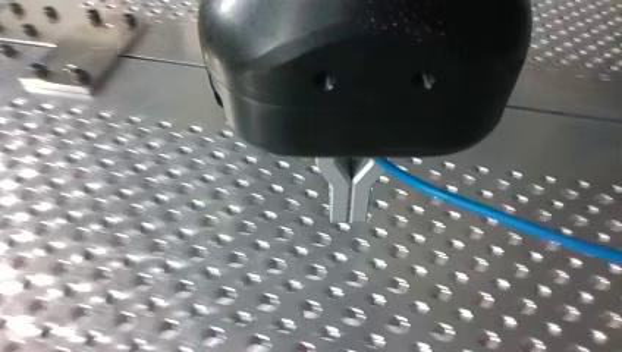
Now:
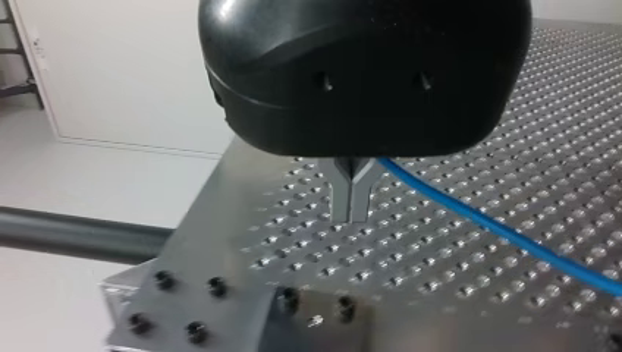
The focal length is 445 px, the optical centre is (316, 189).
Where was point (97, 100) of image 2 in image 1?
out of view
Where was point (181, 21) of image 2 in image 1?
out of view
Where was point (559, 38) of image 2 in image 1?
out of view
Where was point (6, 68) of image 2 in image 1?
out of view
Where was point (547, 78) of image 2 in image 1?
out of view
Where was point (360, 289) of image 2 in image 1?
[150, 18]
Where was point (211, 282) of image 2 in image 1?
[48, 11]
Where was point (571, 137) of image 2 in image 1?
out of view
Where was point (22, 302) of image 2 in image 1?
out of view
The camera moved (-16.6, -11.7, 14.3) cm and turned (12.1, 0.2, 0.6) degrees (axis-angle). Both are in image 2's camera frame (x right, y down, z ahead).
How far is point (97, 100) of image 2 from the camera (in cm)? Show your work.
Match in image 1: out of view, so can't triangulate
Depth by eye ≈ 151.1 cm
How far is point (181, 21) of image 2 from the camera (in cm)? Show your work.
Match in image 1: out of view, so can't triangulate
Depth by eye ≈ 131.2 cm
